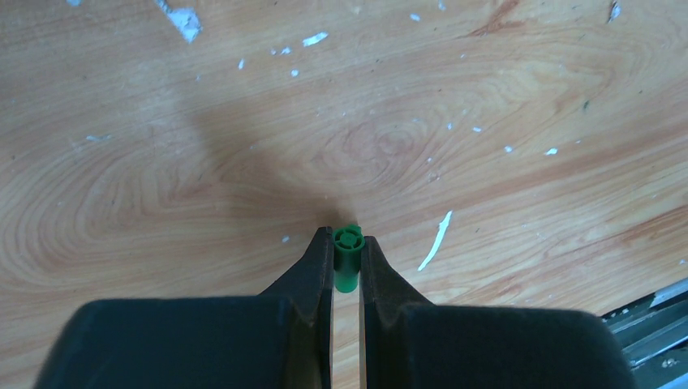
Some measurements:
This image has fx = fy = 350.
delta depth the spot at (x=537, y=218) vs the spot at (x=381, y=86)?
[1] 8.5 centimetres
[2] 5.1 centimetres
[3] 3.1 centimetres
[4] 1.9 centimetres
Answer:
2
Which object, the spot at (x=94, y=44) or the spot at (x=113, y=263), has more distance to the camera?
[1] the spot at (x=113, y=263)
[2] the spot at (x=94, y=44)
Answer:
1
Can you estimate how far the spot at (x=380, y=76) is from the spot at (x=381, y=86)?
Answer:
0.4 centimetres
Is the separation between the spot at (x=470, y=201) and the camera under 24 centimetres?
[1] No
[2] Yes
Answer:
2
